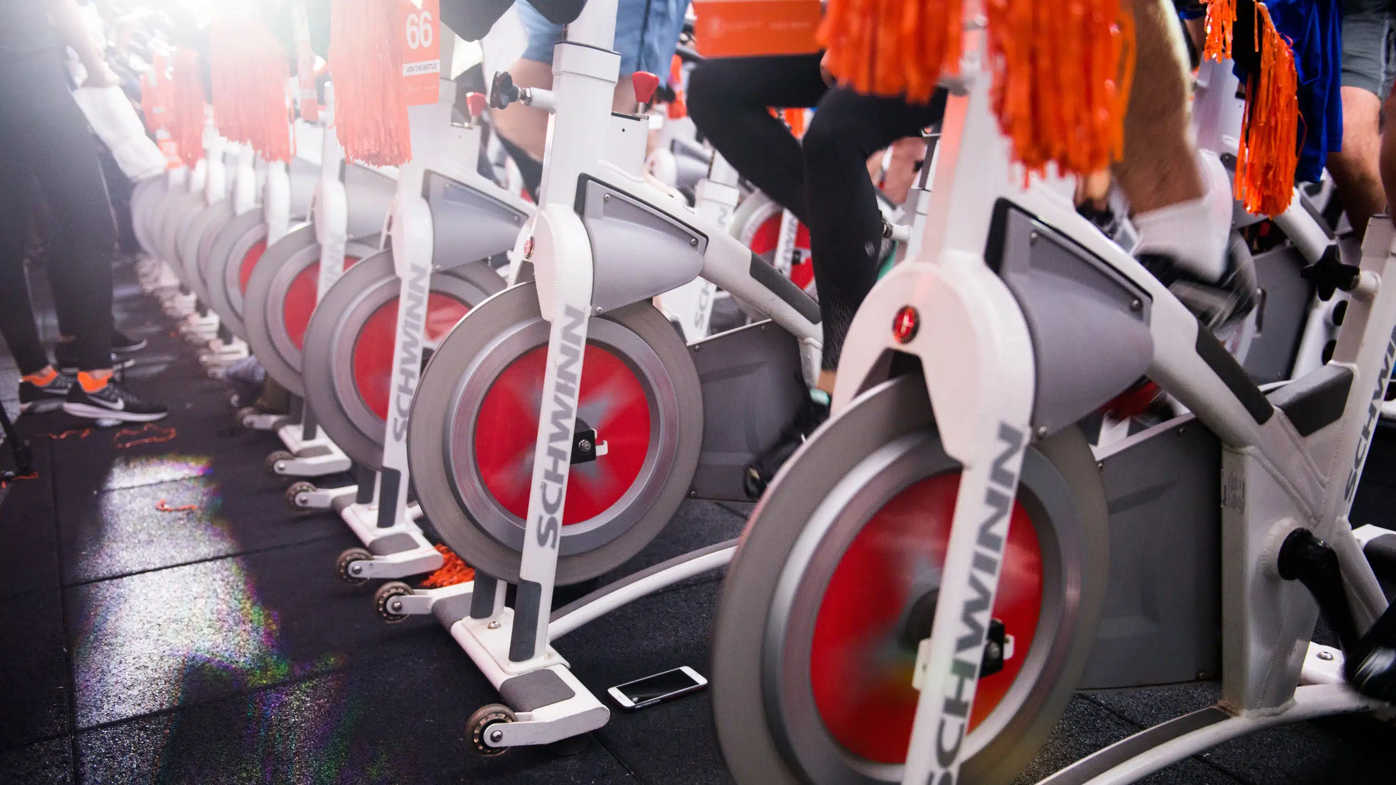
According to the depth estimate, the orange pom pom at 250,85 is 3.2 m from the camera.
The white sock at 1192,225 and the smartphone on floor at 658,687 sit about 1.0 m from each other.
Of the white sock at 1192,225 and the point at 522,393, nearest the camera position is the white sock at 1192,225.
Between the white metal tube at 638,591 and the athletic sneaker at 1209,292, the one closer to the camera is the athletic sneaker.
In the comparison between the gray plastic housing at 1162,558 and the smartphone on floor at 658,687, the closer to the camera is the gray plastic housing.
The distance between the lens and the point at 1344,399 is 1.7 m.
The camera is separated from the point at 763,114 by 2.2 m.
